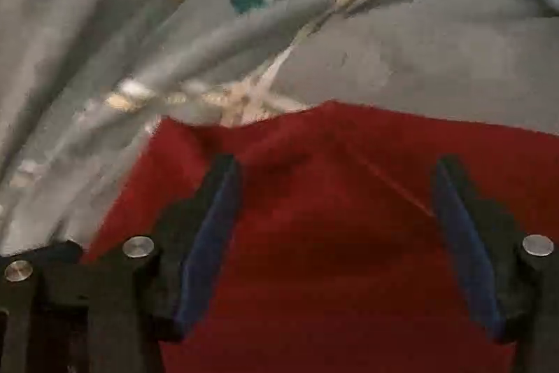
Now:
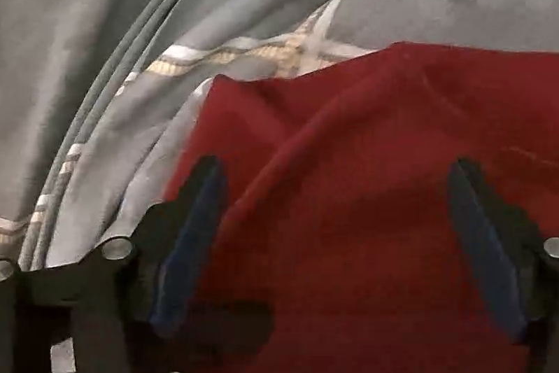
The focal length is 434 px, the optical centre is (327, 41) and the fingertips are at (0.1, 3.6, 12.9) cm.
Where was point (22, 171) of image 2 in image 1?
out of view
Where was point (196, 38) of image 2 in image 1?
[153, 77]
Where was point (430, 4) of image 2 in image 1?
[373, 67]
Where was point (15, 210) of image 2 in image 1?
out of view
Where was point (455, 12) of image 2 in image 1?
[395, 77]
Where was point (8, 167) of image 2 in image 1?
out of view
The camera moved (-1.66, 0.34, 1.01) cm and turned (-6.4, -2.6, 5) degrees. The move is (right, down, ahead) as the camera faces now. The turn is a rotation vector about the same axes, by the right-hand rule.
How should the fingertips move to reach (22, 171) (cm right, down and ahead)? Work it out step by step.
Same point in image 1: out of view, so can't triangulate
Depth by eye: about 20.4 cm
Right of the camera: about -18.3 cm
Down from the camera: about 7.8 cm
Offset = (right, down, depth) - fingertips = (-18.3, 7.8, 20.4) - (0.1, 3.6, 12.9) = (-18.4, 4.2, 7.5) cm
Between the fingers? no
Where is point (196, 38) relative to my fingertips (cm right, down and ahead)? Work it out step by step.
Same point in image 1: (153, 77)
Lens distortion: too large to triangulate
Depth by eye: about 21.5 cm
Right of the camera: about -6.7 cm
Down from the camera: about -0.1 cm
Offset = (right, down, depth) - fingertips = (-6.7, -0.1, 21.5) - (0.1, 3.6, 12.9) = (-6.8, -3.7, 8.6) cm
Between the fingers? no
